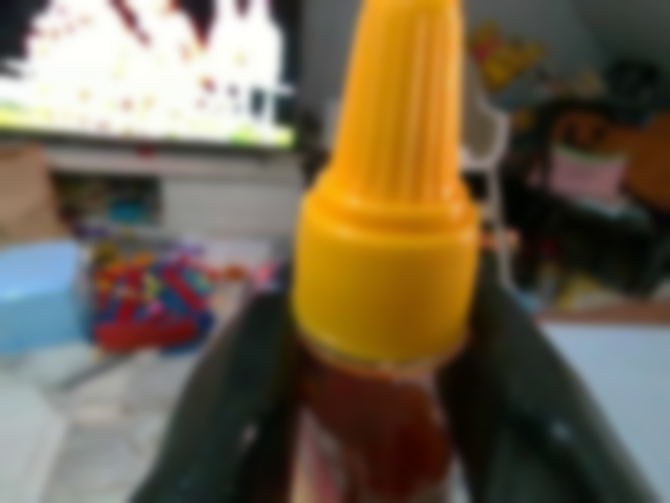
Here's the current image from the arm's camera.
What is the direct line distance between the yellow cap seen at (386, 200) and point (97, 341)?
1.278 metres

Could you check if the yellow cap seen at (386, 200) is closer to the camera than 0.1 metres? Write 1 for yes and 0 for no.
1

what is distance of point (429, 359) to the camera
0.064 metres

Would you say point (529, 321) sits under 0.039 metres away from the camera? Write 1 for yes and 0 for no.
0

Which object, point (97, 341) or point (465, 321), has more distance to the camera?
point (97, 341)

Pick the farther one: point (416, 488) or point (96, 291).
point (96, 291)

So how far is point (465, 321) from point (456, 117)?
0.031 metres

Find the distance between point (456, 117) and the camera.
0.061 metres

